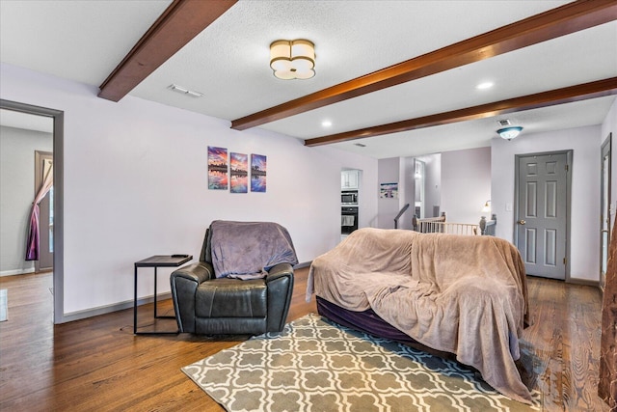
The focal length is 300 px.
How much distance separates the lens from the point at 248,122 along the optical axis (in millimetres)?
4004

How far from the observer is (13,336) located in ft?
8.51

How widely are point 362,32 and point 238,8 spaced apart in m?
0.83

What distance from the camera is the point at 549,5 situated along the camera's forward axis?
1735 millimetres

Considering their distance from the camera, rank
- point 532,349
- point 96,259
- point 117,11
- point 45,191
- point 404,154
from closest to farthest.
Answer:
point 117,11 → point 532,349 → point 96,259 → point 45,191 → point 404,154

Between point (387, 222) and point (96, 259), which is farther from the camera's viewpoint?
point (387, 222)

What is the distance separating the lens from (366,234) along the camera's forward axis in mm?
3367

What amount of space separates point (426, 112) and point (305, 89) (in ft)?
5.51

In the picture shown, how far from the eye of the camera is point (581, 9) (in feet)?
5.55

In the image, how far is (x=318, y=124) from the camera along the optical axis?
444cm

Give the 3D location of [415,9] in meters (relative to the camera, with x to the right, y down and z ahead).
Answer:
(0.65, -1.18, 1.79)

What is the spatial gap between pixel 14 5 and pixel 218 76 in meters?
1.36

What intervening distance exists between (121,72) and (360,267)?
2806 millimetres

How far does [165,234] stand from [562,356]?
402cm

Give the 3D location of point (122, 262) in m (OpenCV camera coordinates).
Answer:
(-2.05, 0.63, 3.30)

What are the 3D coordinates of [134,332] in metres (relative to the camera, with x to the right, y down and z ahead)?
(-1.57, 1.14, 2.69)

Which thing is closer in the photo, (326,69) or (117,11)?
(117,11)

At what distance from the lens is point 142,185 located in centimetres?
343

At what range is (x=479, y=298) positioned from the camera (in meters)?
1.96

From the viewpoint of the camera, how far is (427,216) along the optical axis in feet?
28.2

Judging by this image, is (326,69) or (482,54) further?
(326,69)

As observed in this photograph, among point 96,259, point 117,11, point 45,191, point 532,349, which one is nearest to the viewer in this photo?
point 117,11

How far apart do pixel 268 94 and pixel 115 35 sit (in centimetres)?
146
